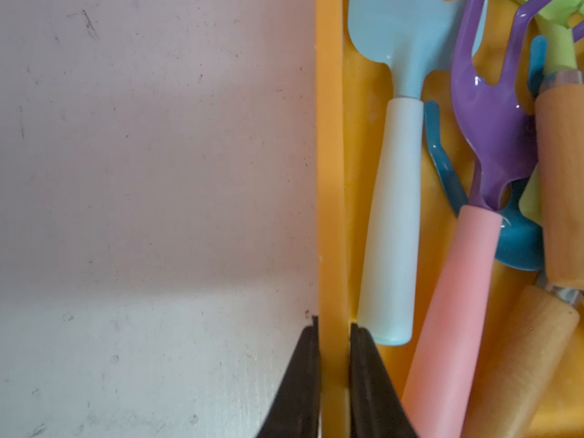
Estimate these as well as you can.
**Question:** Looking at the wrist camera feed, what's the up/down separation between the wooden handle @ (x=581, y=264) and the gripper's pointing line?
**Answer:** 0.1 inches up relative to the gripper axis.

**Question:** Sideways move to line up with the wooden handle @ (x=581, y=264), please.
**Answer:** About 4.0 inches to the right, I think.

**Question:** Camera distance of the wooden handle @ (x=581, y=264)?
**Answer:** I'd estimate 4.8 inches.

